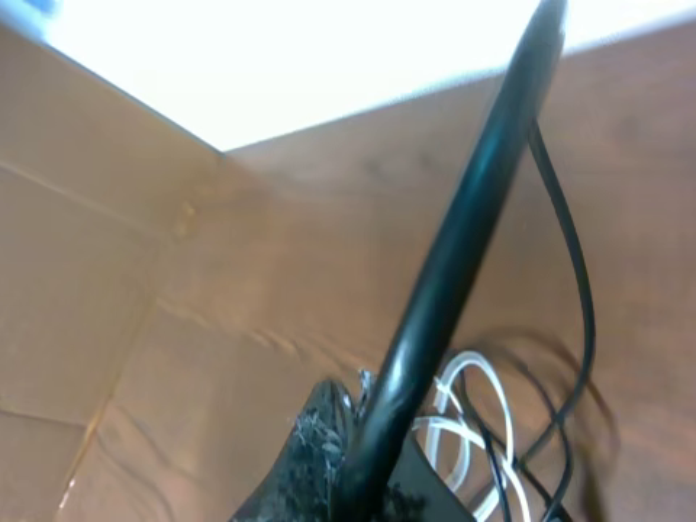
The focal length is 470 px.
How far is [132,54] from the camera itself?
2.427ft

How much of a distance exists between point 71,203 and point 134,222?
0.112 m

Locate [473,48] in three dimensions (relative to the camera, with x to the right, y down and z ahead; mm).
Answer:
(130, -220, 487)

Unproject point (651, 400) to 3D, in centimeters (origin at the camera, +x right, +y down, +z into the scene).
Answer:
(18.6, 8.6, 29.0)

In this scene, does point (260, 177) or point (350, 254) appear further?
point (260, 177)

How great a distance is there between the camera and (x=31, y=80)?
2.622ft

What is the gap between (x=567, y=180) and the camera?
391 mm

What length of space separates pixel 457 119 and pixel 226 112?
0.455 meters

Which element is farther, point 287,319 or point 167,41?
point 167,41

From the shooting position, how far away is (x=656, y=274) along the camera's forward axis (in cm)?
31.7

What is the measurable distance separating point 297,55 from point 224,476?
0.524m

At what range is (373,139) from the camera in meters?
0.612

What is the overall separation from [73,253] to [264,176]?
0.385 m

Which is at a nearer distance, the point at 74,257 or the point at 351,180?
the point at 351,180

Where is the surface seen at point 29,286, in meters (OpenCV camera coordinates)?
(-0.556, 0.044, 0.804)

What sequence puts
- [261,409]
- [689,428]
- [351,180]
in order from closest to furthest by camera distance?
[689,428], [261,409], [351,180]

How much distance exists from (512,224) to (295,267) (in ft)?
0.986

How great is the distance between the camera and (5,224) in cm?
78.0

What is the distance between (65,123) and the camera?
0.835 meters

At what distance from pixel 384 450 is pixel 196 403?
658 mm

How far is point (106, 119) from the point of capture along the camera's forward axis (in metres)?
0.877

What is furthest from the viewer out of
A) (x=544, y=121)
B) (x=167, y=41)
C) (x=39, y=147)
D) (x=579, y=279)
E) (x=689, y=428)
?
(x=39, y=147)

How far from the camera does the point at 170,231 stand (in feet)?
3.124
